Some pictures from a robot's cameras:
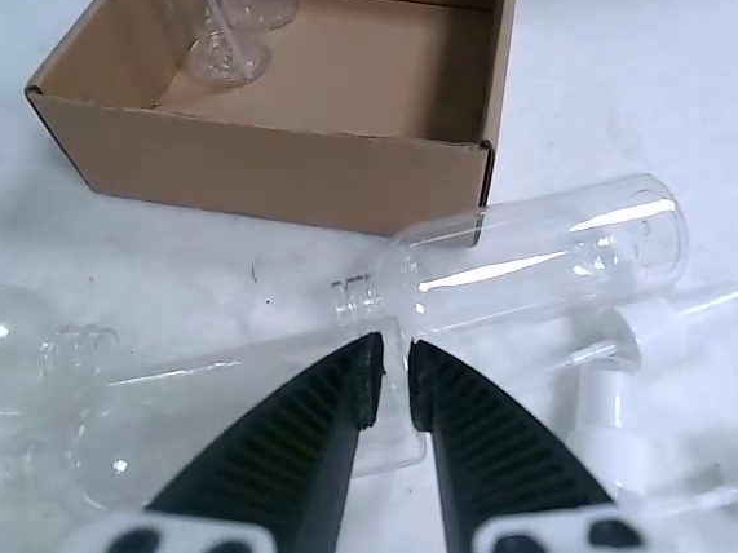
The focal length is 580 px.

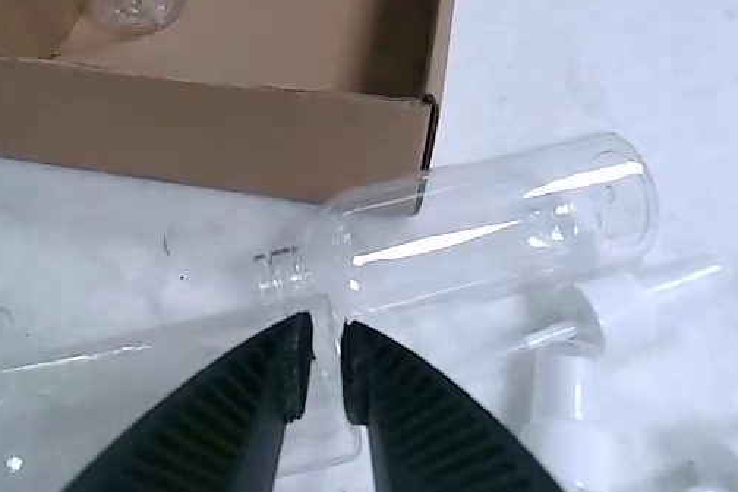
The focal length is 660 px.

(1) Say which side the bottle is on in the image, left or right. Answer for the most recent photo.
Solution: right
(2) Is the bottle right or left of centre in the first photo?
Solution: right
